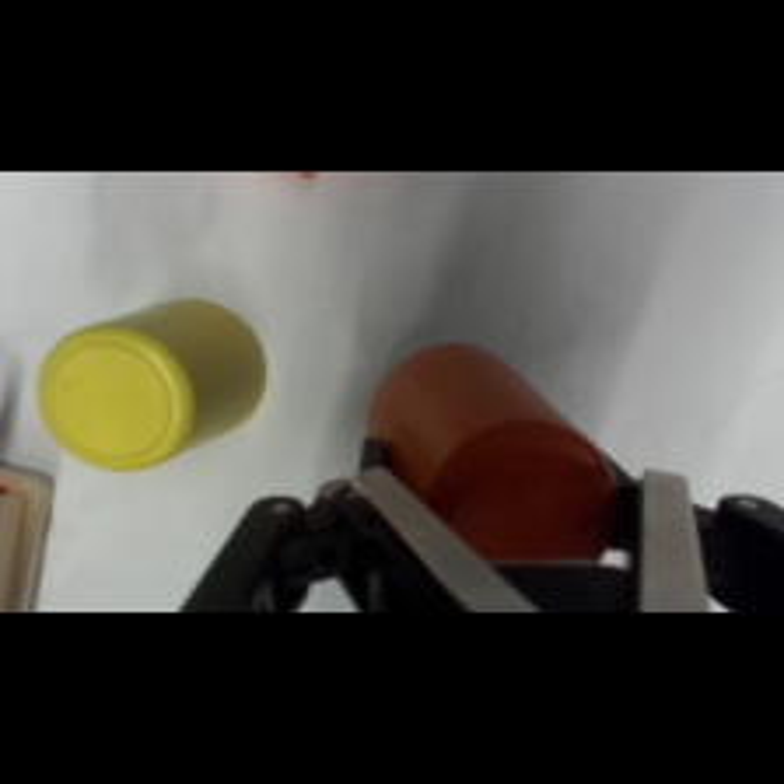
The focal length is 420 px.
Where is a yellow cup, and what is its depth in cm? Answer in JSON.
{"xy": [141, 390], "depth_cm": 15.7}
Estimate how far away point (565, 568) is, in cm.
8.6
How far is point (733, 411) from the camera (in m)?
0.258
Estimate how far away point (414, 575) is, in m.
0.082
